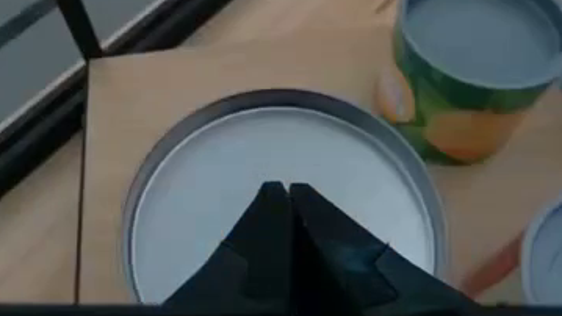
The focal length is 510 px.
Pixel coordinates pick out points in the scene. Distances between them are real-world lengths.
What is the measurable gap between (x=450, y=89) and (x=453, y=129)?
0.022 meters

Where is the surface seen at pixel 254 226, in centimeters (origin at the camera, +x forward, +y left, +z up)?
(8.4, 0.4, -1.1)

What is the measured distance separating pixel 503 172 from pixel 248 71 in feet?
0.402

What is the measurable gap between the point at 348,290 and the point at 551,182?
18.4cm

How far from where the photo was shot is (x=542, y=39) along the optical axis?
0.601 feet

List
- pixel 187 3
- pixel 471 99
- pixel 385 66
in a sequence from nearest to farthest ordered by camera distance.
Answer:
pixel 471 99, pixel 385 66, pixel 187 3

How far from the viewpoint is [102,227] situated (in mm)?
203

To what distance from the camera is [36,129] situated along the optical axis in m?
0.260

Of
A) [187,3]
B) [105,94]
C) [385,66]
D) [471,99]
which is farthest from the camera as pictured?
[187,3]

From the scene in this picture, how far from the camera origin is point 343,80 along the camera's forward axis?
0.243 meters

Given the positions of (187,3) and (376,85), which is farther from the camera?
(187,3)

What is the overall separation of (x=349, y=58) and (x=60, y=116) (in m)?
0.155

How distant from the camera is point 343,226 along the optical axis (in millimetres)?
86

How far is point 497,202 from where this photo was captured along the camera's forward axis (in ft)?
0.699

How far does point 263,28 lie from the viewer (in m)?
0.310

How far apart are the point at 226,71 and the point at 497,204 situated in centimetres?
13.4

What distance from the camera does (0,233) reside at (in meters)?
0.247

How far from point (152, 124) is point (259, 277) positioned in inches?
6.87

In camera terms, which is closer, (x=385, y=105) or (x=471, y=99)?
(x=471, y=99)

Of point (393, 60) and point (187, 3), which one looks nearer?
point (393, 60)

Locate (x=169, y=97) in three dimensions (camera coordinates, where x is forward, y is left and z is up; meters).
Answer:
(0.236, 0.053, 0.029)

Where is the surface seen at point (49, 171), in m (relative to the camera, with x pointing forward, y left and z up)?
(0.265, 0.124, -0.007)

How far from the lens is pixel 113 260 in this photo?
7.77 inches
